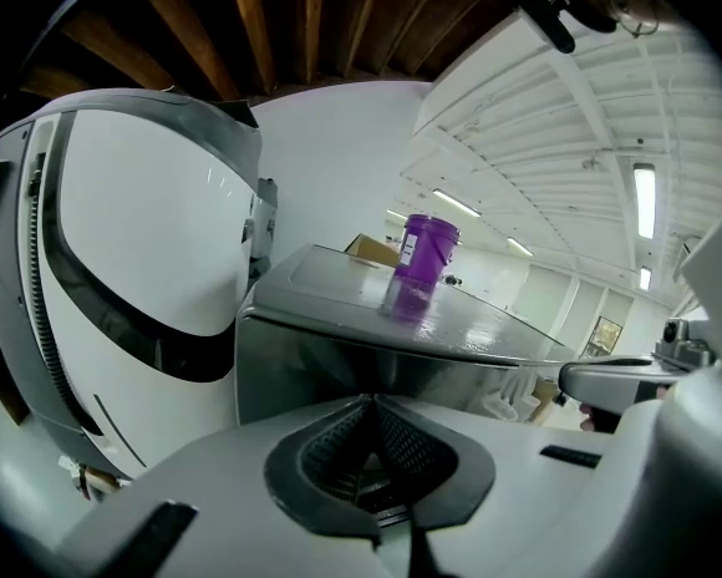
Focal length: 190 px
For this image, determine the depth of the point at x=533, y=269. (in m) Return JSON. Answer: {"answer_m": 4.25}
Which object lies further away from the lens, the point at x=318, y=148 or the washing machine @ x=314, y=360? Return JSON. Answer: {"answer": "point at x=318, y=148"}
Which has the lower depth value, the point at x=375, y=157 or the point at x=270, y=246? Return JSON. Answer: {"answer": "point at x=270, y=246"}
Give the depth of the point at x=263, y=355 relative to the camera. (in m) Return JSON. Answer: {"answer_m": 0.09}
